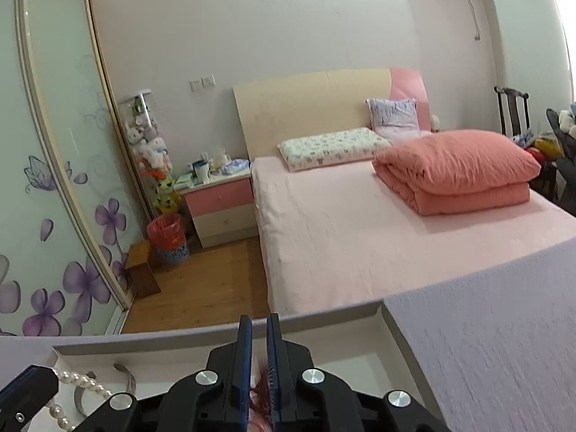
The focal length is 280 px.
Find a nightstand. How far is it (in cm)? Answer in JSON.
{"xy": [220, 205], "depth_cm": 179.7}
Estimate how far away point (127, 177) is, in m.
1.832
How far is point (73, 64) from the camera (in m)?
1.132
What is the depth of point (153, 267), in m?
1.736
